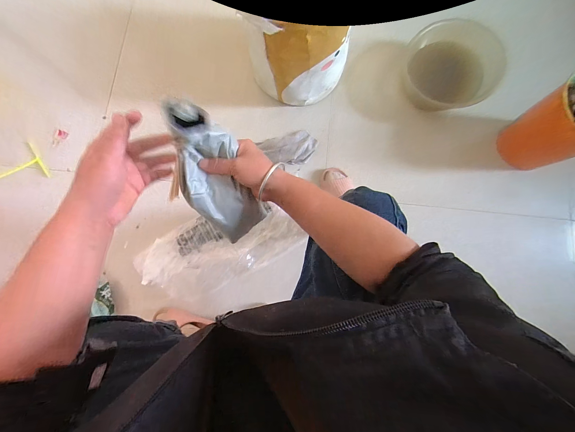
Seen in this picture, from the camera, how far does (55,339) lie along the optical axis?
0.796ft

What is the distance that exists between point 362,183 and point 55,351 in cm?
82.5

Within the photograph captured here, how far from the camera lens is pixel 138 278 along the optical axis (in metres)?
0.803

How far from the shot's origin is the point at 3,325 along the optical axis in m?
0.220

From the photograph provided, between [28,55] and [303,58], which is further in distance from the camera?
[28,55]

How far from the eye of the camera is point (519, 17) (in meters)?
0.806

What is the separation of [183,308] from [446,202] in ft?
3.042

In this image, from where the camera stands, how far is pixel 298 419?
168 millimetres

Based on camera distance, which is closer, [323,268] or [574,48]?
[323,268]

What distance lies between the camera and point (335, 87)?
2.979 ft

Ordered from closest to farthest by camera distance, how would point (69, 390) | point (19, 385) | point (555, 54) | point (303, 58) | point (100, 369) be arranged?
point (19, 385) → point (69, 390) → point (100, 369) → point (303, 58) → point (555, 54)

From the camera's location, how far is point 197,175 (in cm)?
34.0

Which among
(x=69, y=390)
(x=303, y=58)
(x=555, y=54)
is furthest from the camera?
(x=555, y=54)

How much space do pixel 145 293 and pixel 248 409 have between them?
28.88 inches

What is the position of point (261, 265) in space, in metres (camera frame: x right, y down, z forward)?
(-0.081, 0.154, 0.784)

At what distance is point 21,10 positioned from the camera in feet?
3.617

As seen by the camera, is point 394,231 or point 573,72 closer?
point 394,231

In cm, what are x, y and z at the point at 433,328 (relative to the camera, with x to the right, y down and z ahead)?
(7.4, 5.7, 12.7)

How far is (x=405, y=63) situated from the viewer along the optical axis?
872mm

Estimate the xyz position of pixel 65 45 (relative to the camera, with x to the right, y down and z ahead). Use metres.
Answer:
(-1.055, -0.808, 1.193)

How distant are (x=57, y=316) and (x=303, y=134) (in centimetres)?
78.2

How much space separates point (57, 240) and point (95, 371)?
6.17 inches

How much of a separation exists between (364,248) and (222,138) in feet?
0.742
